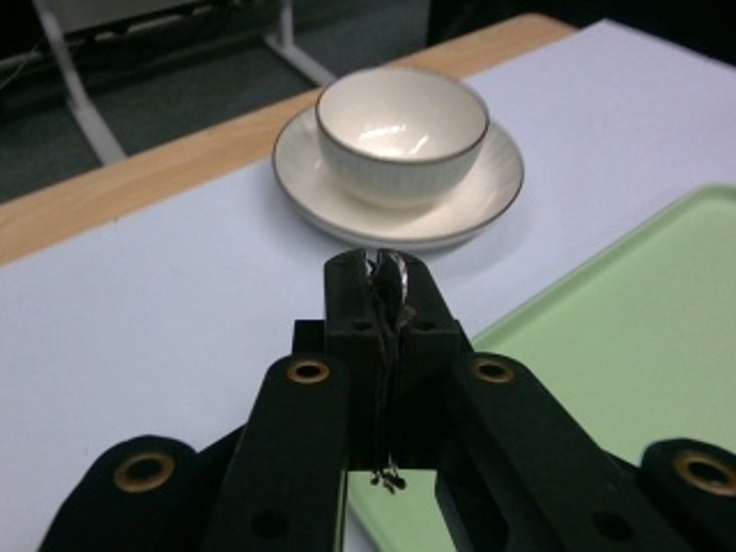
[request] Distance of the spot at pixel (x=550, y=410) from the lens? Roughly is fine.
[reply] 0.07 m.
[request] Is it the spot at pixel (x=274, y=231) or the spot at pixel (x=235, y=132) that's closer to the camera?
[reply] The spot at pixel (x=274, y=231).
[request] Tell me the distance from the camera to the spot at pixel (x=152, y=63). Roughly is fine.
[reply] 1.77 m.
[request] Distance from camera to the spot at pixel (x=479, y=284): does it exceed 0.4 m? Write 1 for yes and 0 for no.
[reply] 0
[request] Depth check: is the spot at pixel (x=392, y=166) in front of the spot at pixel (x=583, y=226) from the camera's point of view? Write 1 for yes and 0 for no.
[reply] 1
